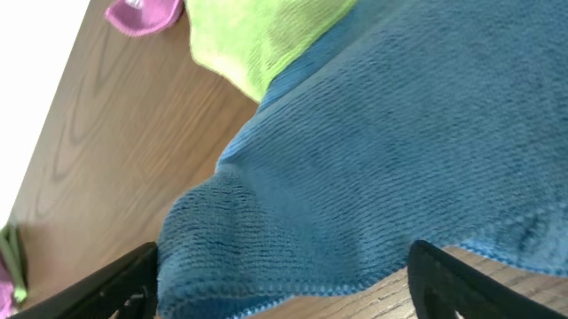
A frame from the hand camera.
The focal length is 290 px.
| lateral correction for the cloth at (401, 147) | Right |
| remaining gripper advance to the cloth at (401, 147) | 3 cm |
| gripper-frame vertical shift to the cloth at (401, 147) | Up: 3 cm |
